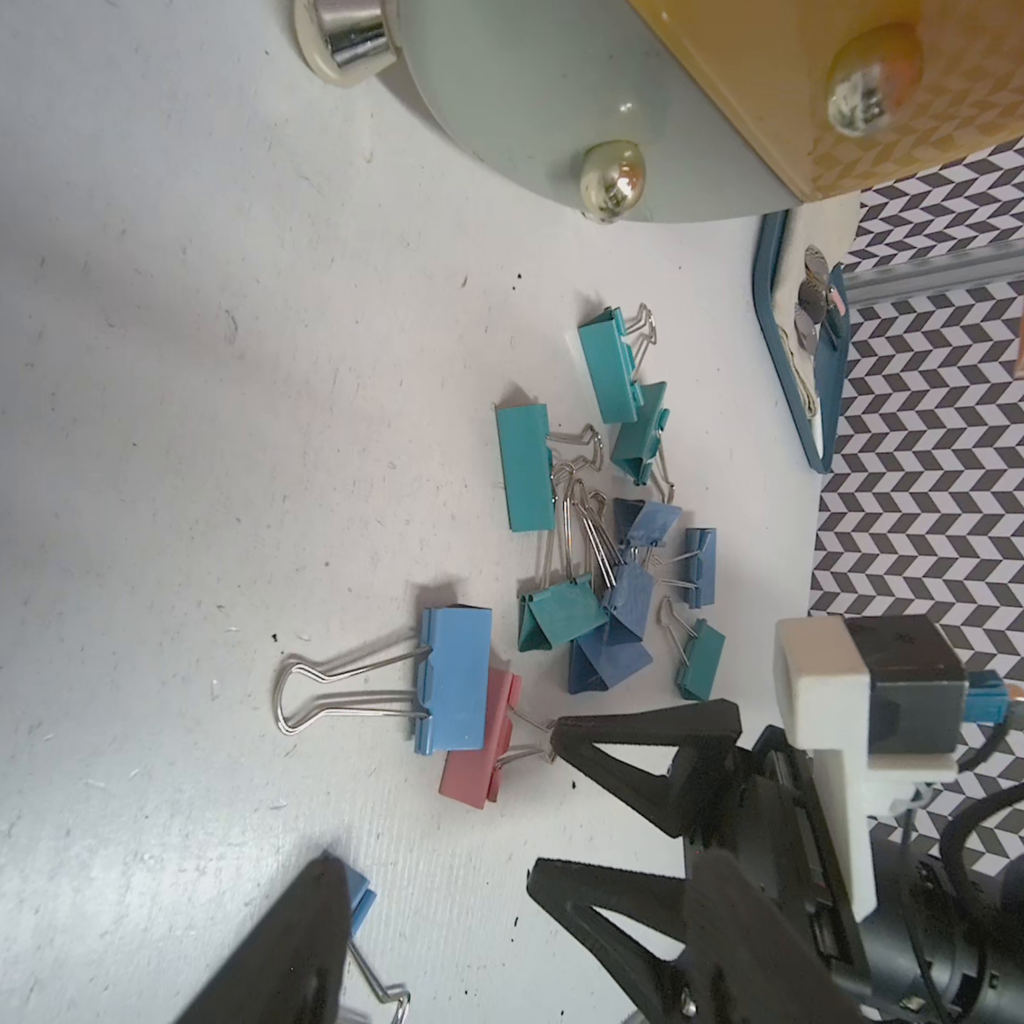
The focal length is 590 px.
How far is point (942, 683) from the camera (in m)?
0.161
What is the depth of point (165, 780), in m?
0.158
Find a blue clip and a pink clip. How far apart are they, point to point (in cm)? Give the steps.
Blue clip: at (455, 633), depth: about 22.3 cm
Pink clip: at (472, 765), depth: about 23.9 cm
Offset across the image: about 5.3 cm
Depth offset = 23.9 - 22.3 = 1.6 cm
Total distance = sqrt(offset across the image^2 + depth offset^2) = sqrt(5.3^2 + 1.6^2) = 5.5 cm
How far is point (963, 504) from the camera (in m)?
0.708
